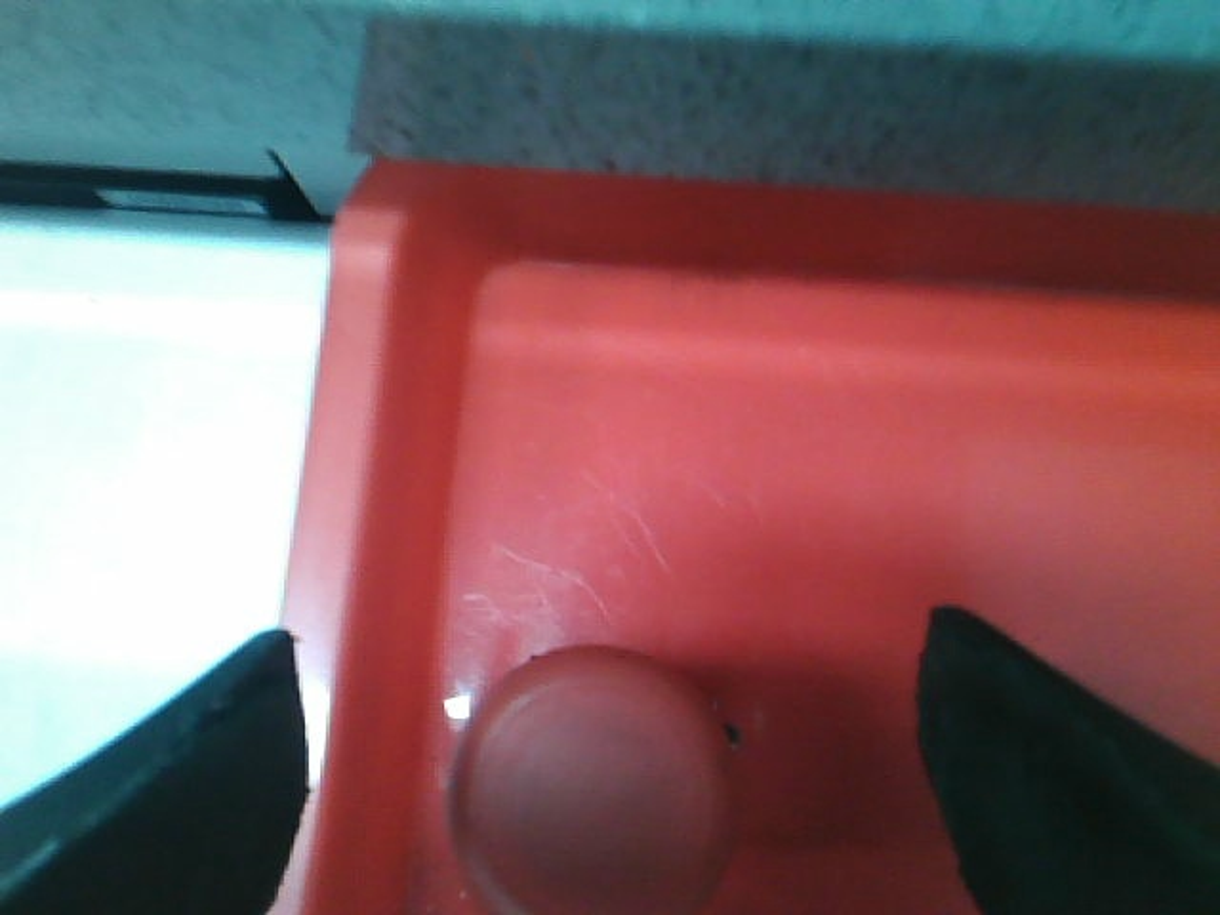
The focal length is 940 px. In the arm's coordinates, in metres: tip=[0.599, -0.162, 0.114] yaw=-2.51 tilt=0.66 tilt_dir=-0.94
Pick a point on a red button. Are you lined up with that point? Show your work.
Red button: at (597, 782)
Spot straight below the gripper: (627, 695)
Offset right in the picture ≈ -0.004 m
Offset up in the picture ≈ -0.011 m
Picture right, in the arm's axes = (cos(yaw), sin(yaw)) = (cos(-2.51), sin(-2.51)) = (-0.807, -0.590)
Picture up, in the arm's axes = (-sin(yaw), cos(yaw)) = (0.590, -0.807)
Move = offset right × picture right + offset up × picture up = -0.004 × (-0.807, -0.590) + (-0.011) × (0.590, -0.807) = (-0.003, 0.011) m
New position = tip + move = (0.599, -0.162) + (-0.003, 0.011) = (0.596, -0.151) m
Length of the move = √((-0.003)² + 0.011²) = 0.011 m
Lined up (within 0.02 m)? 0.011 < 0.02, so yes
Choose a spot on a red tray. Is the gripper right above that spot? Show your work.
Red tray: at (801, 477)
Spot straight below the gripper: (627, 695)
Offset right in the picture ≈ 0.040 m
Offset up in the picture ≈ 0.048 m
Picture right, in the arm's axes = (cos(yaw), sin(yaw)) = (cos(-2.51), sin(-2.51)) = (-0.807, -0.590)
Picture up, in the arm's axes = (-sin(yaw), cos(yaw)) = (0.590, -0.807)
Move = offset right × picture right + offset up × picture up = 0.040 × (-0.807, -0.590) + 0.048 × (0.590, -0.807) = (-0.004, -0.062) m
New position = tip + move = (0.599, -0.162) + (-0.004, -0.062) = (0.595, -0.224) m
Length of the move = √((-0.004)² + (-0.062)²) = 0.062 m
Lined up (within 0.02 m)? 0.062 ≥ 0.02, so no
